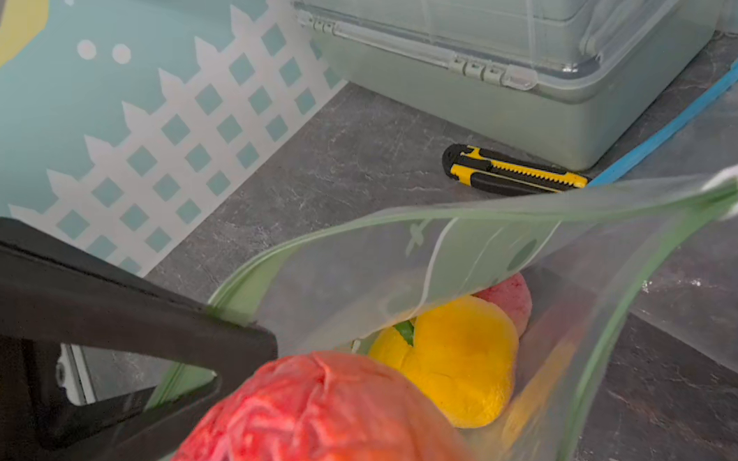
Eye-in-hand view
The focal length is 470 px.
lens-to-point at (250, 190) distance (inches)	25.1
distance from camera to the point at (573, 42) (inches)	14.4
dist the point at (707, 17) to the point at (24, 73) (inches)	26.5
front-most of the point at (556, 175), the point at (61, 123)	point at (556, 175)
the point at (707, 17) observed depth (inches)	18.1
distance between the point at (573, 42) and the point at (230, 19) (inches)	17.4
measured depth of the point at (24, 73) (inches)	19.9
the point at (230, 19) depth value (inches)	24.8
